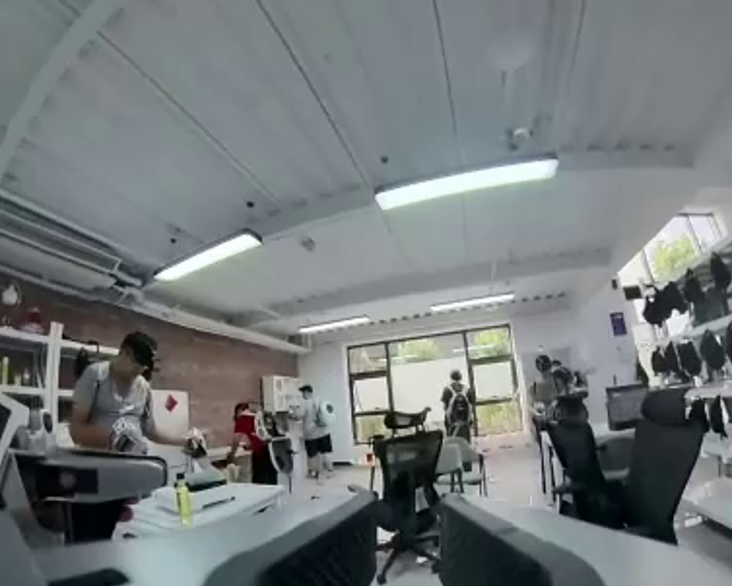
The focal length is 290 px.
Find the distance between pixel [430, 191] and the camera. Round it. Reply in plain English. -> It's 6 ft away.
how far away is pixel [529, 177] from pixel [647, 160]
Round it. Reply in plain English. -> Around 4 ft, point to point.
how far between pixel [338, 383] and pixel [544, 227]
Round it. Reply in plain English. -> Roughly 14 ft.
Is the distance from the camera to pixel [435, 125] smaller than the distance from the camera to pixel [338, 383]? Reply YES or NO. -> YES
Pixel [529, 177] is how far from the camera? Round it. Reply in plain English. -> About 5 ft.
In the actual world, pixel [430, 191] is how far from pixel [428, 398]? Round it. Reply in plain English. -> 13 ft or so.
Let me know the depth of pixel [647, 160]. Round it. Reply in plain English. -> I'd estimate 5 ft.
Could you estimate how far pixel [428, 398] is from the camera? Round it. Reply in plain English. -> I'd estimate 16 ft.
